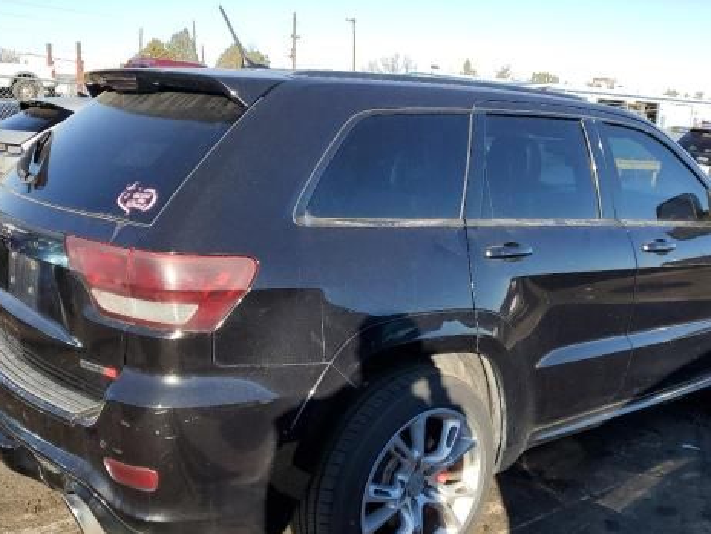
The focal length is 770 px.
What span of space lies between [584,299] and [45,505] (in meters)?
2.52

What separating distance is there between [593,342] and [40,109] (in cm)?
861

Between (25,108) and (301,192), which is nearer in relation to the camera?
(301,192)

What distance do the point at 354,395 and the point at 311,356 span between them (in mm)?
240

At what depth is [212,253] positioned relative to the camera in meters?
2.35

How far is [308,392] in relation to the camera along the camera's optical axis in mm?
2472

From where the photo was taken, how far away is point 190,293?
231 cm

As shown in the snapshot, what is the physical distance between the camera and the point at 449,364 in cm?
291

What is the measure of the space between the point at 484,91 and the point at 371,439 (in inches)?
63.5

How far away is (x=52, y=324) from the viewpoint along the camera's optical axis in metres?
2.61

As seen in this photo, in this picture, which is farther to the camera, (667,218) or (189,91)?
(667,218)

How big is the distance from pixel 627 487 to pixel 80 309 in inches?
108

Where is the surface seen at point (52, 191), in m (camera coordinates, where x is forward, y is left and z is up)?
(2.82, 1.08, 0.27)

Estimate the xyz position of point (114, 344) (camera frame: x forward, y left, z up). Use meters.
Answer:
(2.38, 0.73, -0.24)

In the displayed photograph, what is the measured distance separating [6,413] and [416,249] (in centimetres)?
158

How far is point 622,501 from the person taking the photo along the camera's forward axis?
11.8ft

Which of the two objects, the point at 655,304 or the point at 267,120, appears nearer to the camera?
the point at 267,120

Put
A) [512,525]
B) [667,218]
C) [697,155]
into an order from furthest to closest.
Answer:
1. [697,155]
2. [667,218]
3. [512,525]

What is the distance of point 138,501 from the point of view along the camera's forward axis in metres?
2.40

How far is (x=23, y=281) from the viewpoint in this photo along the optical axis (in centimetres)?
277

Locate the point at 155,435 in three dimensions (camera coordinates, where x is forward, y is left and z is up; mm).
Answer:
(2305, 593, -499)

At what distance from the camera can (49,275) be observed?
2.60m

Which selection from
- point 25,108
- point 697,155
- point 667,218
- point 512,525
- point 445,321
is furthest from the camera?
point 697,155
